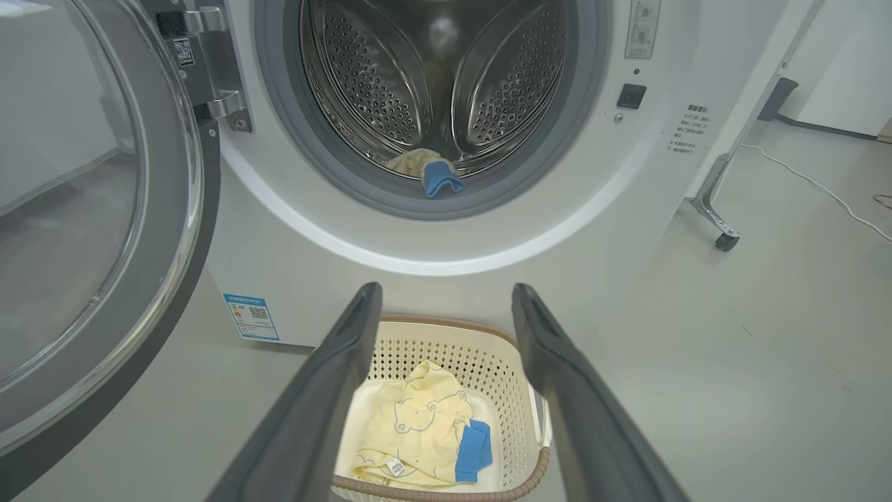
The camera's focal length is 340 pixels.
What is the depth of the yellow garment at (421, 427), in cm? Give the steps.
Real span ≈ 13.3 cm
Opposite edges: (370, 414), (461, 437)
Span in pixels = √((461 - 370)² + (437 - 414)²) = 94 px
Depth = focal length × real span / span in pixels = 340 × 13.3 / 94 = 48.1 cm
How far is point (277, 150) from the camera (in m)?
0.38
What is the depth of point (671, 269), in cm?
90.3
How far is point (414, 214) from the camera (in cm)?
42.2
